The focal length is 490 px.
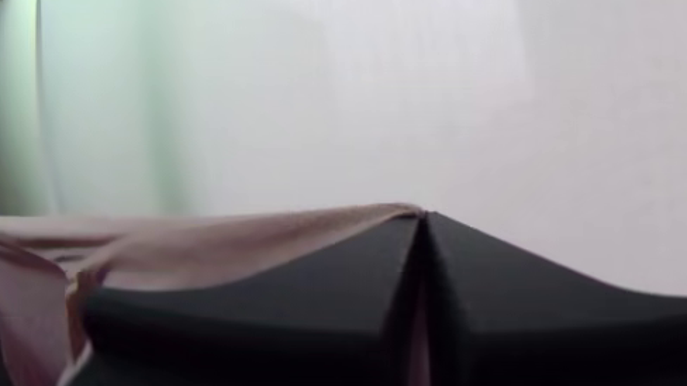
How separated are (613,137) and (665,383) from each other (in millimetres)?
676

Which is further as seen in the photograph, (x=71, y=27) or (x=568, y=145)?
(x=71, y=27)

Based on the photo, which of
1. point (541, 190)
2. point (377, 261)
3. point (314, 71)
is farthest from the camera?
point (314, 71)

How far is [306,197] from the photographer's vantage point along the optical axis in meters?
0.845

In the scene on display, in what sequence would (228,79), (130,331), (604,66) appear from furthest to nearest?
(228,79) > (604,66) > (130,331)

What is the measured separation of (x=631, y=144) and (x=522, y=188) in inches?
6.84

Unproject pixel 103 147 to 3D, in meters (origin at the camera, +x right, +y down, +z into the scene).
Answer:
(-0.587, -0.084, 1.074)

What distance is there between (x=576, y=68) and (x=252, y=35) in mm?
556

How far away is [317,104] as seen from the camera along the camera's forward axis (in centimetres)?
80.1

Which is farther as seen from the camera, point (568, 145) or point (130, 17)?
point (130, 17)

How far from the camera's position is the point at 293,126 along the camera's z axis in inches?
32.66

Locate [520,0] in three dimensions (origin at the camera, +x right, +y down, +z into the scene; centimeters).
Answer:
(25.3, -27.5, 62.5)

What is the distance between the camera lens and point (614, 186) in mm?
621

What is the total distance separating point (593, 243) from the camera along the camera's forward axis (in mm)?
650

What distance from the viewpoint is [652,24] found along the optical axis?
0.549 meters

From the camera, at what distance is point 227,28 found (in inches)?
33.70

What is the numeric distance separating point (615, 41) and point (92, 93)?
1123 mm

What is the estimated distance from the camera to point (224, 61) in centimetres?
87.1

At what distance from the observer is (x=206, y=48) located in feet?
2.906

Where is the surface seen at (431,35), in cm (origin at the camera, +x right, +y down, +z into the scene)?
(13.1, -23.6, 69.5)

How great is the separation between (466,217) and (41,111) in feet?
3.872

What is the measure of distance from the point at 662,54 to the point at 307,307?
0.698 m

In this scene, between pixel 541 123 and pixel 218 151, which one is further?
pixel 218 151
